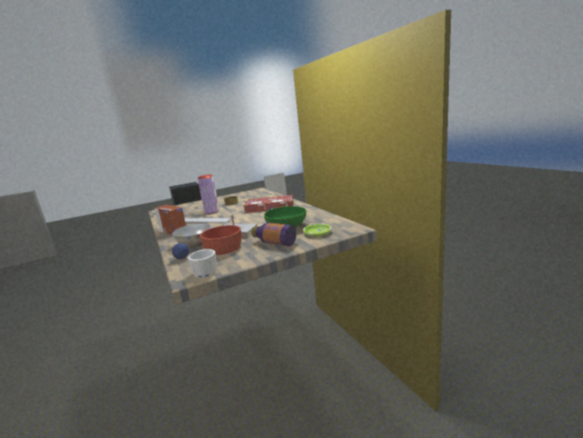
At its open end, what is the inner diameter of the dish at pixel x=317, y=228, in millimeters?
66
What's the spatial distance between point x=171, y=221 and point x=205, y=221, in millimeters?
121
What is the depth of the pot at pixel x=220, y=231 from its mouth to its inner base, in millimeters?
37
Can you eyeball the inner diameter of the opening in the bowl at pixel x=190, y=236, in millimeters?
96
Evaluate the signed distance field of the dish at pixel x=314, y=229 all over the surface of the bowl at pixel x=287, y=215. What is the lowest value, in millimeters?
24
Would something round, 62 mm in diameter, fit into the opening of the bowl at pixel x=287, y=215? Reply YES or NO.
YES
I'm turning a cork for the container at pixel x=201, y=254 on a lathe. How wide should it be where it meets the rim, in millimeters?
49
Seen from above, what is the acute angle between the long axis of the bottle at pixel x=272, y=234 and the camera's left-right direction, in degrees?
32
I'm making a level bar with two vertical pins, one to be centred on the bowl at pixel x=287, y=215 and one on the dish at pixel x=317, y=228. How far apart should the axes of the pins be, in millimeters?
114
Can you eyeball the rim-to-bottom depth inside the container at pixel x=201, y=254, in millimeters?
39
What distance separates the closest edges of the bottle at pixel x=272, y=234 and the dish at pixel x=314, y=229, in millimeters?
35
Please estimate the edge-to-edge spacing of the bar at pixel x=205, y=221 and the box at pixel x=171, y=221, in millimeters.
44
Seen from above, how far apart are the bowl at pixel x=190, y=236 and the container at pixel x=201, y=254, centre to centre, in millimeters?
201
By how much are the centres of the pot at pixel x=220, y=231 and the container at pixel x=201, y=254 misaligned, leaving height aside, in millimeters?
131
